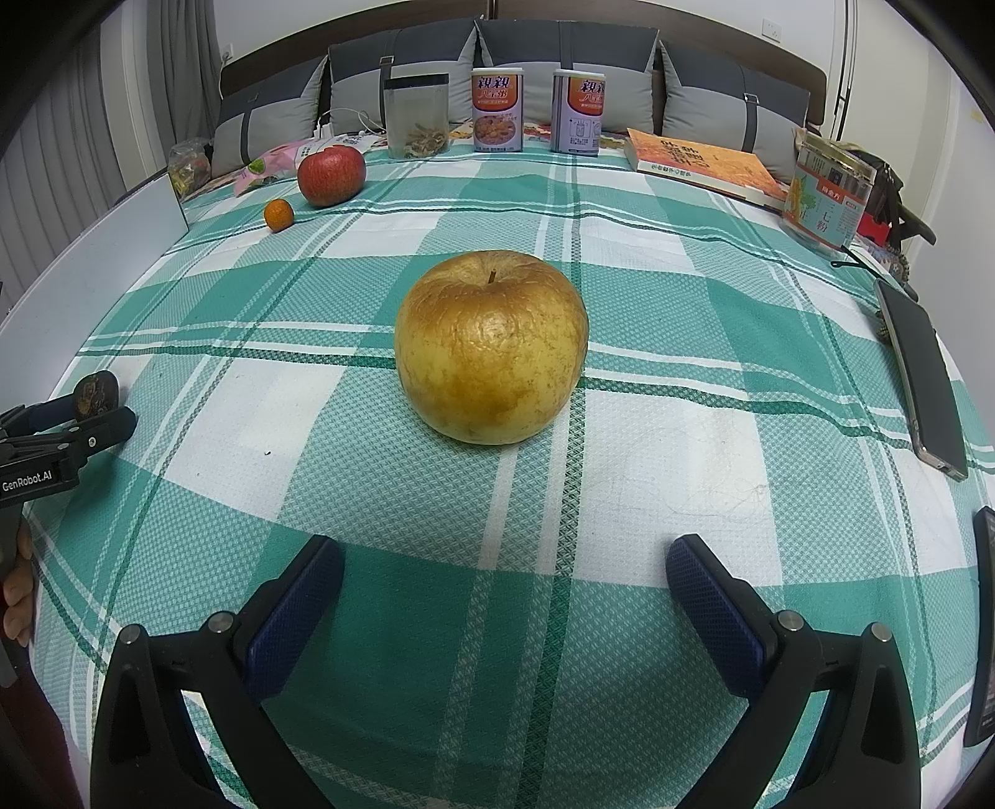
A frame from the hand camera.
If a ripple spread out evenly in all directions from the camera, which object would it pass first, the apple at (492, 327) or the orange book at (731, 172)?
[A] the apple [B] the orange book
[A] the apple
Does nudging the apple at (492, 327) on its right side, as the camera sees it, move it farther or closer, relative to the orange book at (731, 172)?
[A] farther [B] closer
[A] farther
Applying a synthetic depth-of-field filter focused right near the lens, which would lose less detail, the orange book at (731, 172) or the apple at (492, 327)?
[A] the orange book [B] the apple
[B] the apple
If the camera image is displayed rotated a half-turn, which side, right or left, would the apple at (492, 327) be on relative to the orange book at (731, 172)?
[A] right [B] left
[A] right
